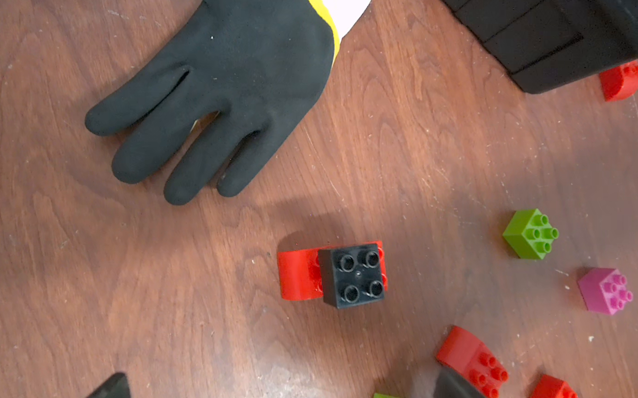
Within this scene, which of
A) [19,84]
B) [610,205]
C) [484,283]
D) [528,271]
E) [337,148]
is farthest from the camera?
[610,205]

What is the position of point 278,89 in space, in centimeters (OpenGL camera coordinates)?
(-3.0, 7.2, -21.9)

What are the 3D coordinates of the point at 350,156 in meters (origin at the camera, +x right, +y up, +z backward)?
(0.024, 0.032, -0.259)

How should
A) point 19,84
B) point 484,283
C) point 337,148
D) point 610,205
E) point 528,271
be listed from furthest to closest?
point 610,205
point 528,271
point 484,283
point 337,148
point 19,84

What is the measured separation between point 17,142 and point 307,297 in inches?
7.88

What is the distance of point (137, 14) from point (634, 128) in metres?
0.548

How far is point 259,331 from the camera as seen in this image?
21.3 centimetres

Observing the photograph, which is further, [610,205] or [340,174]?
[610,205]

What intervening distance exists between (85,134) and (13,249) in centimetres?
7.5

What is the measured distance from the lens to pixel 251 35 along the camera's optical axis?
8.66 inches

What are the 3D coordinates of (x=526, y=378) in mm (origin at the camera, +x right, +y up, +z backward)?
(189, -156, -306)

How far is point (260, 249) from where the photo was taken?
21.9cm

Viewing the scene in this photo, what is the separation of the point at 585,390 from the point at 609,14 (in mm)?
319

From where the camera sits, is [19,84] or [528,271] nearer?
[19,84]

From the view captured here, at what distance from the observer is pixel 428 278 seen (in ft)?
0.903

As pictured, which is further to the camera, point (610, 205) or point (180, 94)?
point (610, 205)

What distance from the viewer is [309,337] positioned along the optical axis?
0.747ft

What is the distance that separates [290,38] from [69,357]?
243 mm

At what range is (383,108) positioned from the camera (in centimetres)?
27.7

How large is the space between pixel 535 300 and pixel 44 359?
0.398 meters

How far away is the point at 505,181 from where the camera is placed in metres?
0.324

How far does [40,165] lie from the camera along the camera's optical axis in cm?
16.9

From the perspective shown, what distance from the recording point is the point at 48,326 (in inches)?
6.39
